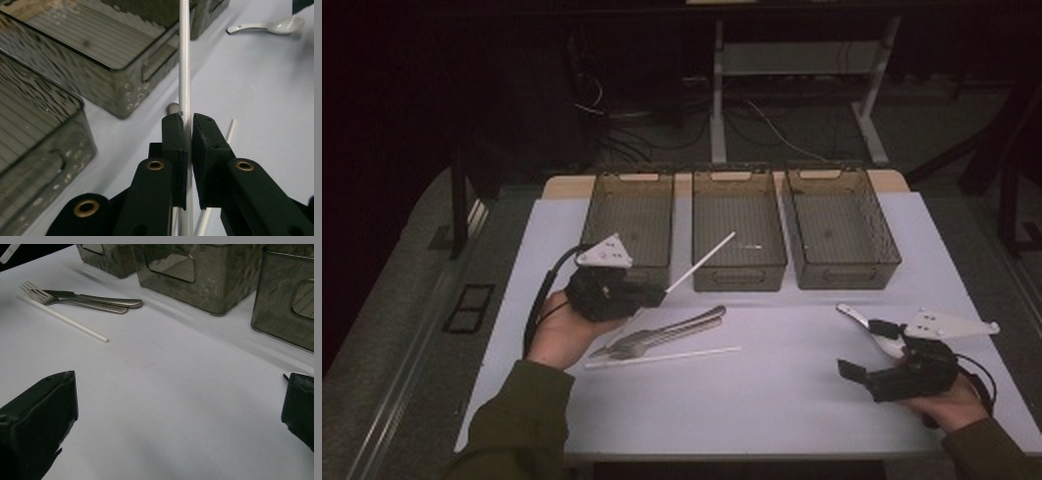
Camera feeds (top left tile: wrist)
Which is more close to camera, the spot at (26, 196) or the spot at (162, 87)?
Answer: Pretty sure it's the spot at (26, 196).
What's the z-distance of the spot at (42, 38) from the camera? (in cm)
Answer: That's 21.3 cm.
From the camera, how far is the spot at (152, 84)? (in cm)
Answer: Estimated at 26.1 cm.
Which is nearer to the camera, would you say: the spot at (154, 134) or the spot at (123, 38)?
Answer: The spot at (154, 134).
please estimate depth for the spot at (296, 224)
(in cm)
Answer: Estimated at 4.4 cm.
